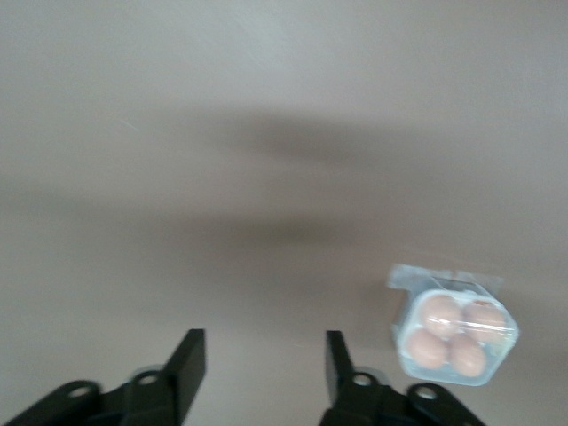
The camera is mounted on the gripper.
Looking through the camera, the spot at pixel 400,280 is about 392 millimeters away.
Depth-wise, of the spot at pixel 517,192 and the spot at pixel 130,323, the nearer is the spot at pixel 517,192.
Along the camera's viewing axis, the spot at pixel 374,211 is 356 millimeters out.
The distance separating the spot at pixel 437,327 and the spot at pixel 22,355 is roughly 493 millimeters.
